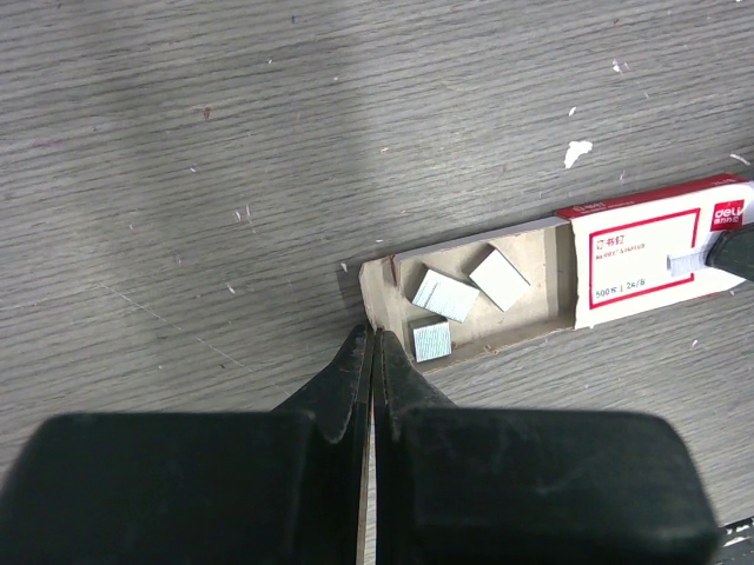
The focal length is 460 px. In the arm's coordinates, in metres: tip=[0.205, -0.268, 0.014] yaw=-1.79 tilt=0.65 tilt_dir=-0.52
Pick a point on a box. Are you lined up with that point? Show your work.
Box: pixel (619, 258)
Spot straight below the gripper: (368, 334)
Error right in the image ≈ 0.080 m
Error up in the image ≈ 0.026 m
Image right, in the arm's axes = (cos(yaw), sin(yaw)) = (cos(-1.79), sin(-1.79)) = (-0.217, -0.976)
Image up, in the arm's axes = (-sin(yaw), cos(yaw)) = (0.976, -0.217)
Move = error right * image right + error up * image up = 0.080 * (-0.217, -0.976) + 0.026 * (0.976, -0.217) = (0.008, -0.084) m
New position = tip + move = (0.205, -0.268) + (0.008, -0.084) = (0.213, -0.352) m
Distance to move = sqrt(0.008^2 + (-0.084)^2) = 0.084 m
Lined up (within 0.02 m)? 0.084 >= 0.02, so no
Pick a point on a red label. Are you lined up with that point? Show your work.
Red label: pixel (728, 212)
Spot straight below the gripper: (368, 334)
Error right in the image ≈ 0.119 m
Error up in the image ≈ 0.041 m
Image right, in the arm's axes = (cos(yaw), sin(yaw)) = (cos(-1.79), sin(-1.79)) = (-0.217, -0.976)
Image up, in the arm's axes = (-sin(yaw), cos(yaw)) = (0.976, -0.217)
Move = error right * image right + error up * image up = 0.119 * (-0.217, -0.976) + 0.041 * (0.976, -0.217) = (0.014, -0.125) m
New position = tip + move = (0.205, -0.268) + (0.014, -0.125) = (0.219, -0.393) m
Distance to move = sqrt(0.014^2 + (-0.125)^2) = 0.126 m
Lined up (within 0.02 m)? 0.126 >= 0.02, so no
